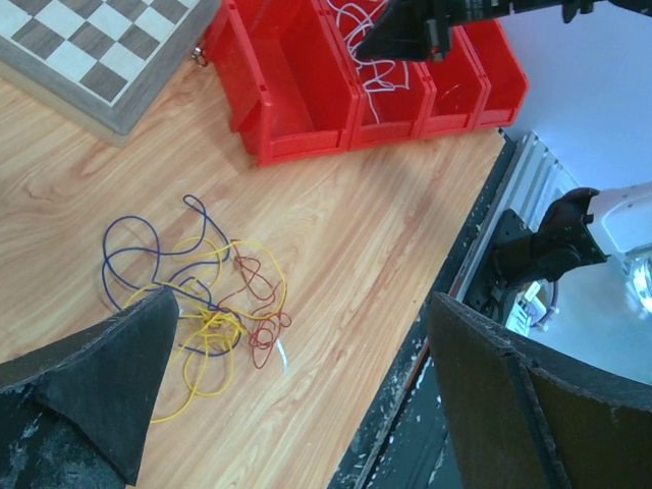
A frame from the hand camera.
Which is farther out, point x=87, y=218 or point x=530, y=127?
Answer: Point x=530, y=127, by depth.
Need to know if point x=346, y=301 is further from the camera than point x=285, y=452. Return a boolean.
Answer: True
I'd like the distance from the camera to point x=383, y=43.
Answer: That's 18.4 inches.
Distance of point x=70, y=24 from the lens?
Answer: Around 15.1 inches.
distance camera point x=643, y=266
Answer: Roughly 32.9 inches from the viewpoint.
